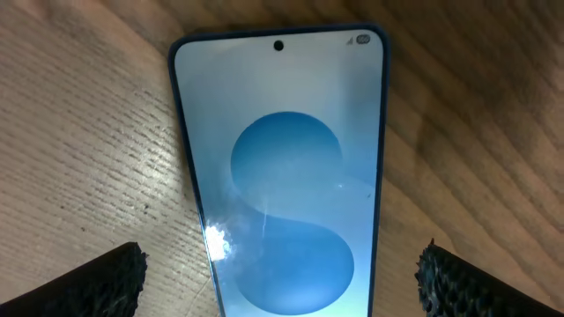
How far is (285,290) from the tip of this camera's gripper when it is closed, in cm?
5.1

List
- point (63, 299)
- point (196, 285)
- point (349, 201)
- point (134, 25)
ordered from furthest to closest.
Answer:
point (196, 285), point (349, 201), point (134, 25), point (63, 299)

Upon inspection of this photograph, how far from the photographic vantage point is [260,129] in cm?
10.8

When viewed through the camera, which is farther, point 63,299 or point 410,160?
point 410,160

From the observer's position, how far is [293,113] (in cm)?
10.7

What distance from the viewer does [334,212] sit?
12.3cm

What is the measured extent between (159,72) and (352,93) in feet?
0.235

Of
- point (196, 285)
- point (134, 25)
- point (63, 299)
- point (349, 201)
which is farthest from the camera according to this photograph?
point (196, 285)

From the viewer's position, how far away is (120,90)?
10.7 centimetres

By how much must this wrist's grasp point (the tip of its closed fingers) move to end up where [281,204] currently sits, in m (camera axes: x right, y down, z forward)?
(0.000, -0.015, 0.025)

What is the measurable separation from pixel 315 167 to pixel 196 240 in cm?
6.6

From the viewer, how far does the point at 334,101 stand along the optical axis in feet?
0.348

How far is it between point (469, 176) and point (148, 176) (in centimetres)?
14.3

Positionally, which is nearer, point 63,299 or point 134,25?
point 63,299

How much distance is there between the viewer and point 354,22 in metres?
0.104

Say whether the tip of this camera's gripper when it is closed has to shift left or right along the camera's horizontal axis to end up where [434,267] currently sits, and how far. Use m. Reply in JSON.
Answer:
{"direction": "right", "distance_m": 0.047}

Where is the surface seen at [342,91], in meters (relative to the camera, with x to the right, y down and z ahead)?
(0.021, -0.025, 0.105)

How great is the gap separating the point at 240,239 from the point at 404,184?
78 mm

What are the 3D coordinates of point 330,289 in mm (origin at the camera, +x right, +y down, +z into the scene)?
(22, 64, 139)

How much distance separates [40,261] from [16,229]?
0.062 ft

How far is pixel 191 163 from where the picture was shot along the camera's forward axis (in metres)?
0.112

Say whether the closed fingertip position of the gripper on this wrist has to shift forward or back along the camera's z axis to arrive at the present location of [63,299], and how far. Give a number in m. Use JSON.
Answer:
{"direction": "back", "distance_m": 0.032}

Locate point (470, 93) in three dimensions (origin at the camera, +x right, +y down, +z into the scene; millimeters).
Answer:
(77, -27, 117)

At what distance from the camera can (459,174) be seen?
0.131 metres

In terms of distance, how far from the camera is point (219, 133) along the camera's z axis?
108mm

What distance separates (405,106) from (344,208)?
0.049 m
